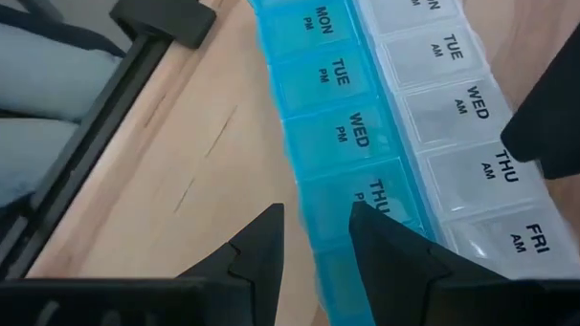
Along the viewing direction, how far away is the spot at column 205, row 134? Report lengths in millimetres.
~154 mm
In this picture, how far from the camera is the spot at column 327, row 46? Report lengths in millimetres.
~125 mm
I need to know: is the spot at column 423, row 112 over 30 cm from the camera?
No
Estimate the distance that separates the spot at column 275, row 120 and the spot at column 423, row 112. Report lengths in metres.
~0.069 m
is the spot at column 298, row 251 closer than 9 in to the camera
Yes
